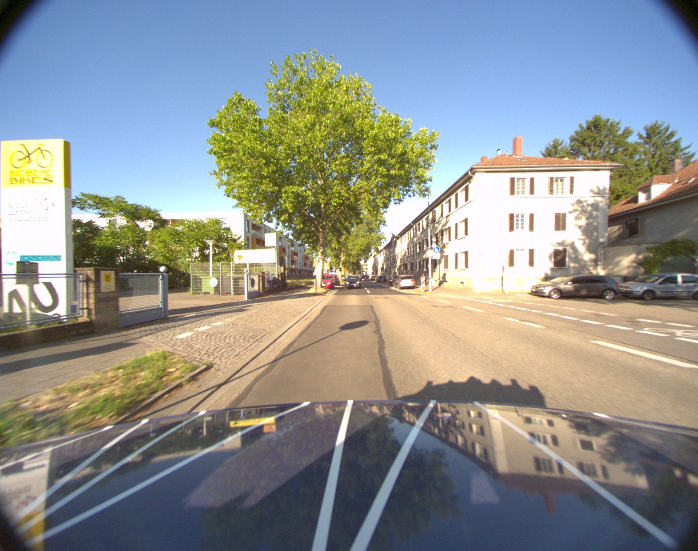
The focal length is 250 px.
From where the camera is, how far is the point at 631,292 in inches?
567

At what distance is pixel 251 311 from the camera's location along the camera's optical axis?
10.6 m

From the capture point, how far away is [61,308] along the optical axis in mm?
5340

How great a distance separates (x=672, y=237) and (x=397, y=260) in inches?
1544

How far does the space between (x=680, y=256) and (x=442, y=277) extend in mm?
15868

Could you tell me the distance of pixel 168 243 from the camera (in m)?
24.4

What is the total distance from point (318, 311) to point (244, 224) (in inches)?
1551

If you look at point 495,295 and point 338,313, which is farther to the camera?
point 495,295

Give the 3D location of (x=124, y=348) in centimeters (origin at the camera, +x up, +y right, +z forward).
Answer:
(-153, -491, 532)

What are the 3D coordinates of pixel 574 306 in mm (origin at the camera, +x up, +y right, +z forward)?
(-1355, 10776, 11776)

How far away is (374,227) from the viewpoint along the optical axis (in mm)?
46392

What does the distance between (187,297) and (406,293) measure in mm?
16434

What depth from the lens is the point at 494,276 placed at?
19451 millimetres

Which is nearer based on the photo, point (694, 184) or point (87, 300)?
point (87, 300)

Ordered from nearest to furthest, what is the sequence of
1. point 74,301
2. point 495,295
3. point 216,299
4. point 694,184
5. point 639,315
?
point 74,301
point 639,315
point 216,299
point 495,295
point 694,184

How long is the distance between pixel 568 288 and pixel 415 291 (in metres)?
10.7

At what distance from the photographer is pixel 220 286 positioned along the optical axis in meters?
16.6

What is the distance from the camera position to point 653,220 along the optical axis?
20.5 meters

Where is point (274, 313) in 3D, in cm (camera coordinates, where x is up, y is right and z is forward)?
(-148, -321, 1036)

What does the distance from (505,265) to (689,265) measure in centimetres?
1264

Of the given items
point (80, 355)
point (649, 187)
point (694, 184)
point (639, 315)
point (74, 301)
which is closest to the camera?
point (80, 355)

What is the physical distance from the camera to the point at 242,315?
31.6ft

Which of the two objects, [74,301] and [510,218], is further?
[510,218]
